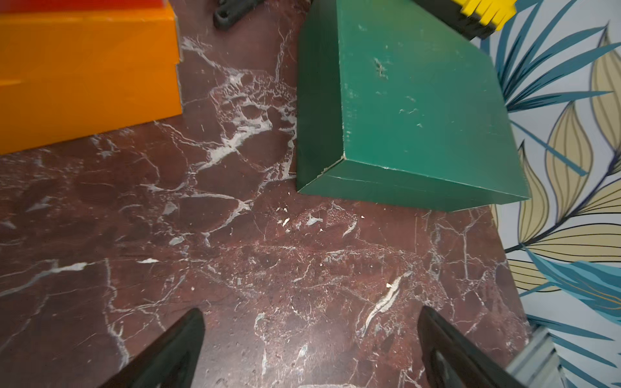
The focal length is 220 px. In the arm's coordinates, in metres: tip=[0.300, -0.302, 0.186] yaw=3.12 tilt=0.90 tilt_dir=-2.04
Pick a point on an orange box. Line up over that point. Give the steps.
Orange box: pixel (63, 108)
Where the gripper would land: (236, 288)
Offset right in the picture ≈ -0.152 m
Offset up in the picture ≈ 0.131 m
Picture right, in the arm's axes = (cos(yaw), sin(yaw)) = (cos(3.12), sin(3.12)) = (-1.000, 0.022)
Picture up, in the arm's axes = (-sin(yaw), cos(yaw)) = (-0.022, -1.000)
Move = offset right × picture right + offset up × picture up = -0.152 × (-1.000, 0.022) + 0.131 × (-0.022, -1.000) = (0.149, -0.134) m
Goal = tip + move = (0.300, -0.302) + (0.149, -0.134) = (0.449, -0.436) m
Distance to move = √(0.149² + (-0.134)²) = 0.200 m
Lined up before the move (within 0.02 m)? 0.200 ≥ 0.02, so no
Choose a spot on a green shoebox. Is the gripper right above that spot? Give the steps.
Green shoebox: pixel (406, 136)
Where the gripper would land: (236, 288)
Offset right in the picture ≈ 0.135 m
Offset up in the picture ≈ 0.143 m
Picture right, in the arm's axes = (cos(yaw), sin(yaw)) = (cos(3.12), sin(3.12)) = (-1.000, 0.022)
Picture up, in the arm's axes = (-sin(yaw), cos(yaw)) = (-0.022, -1.000)
Move = offset right × picture right + offset up × picture up = 0.135 × (-1.000, 0.022) + 0.143 × (-0.022, -1.000) = (-0.138, -0.140) m
Goal = tip + move = (0.300, -0.302) + (-0.138, -0.140) = (0.162, -0.442) m
Distance to move = √((-0.138)² + (-0.140)²) = 0.197 m
Lined up (within 0.02 m)? 0.197 ≥ 0.02, so no
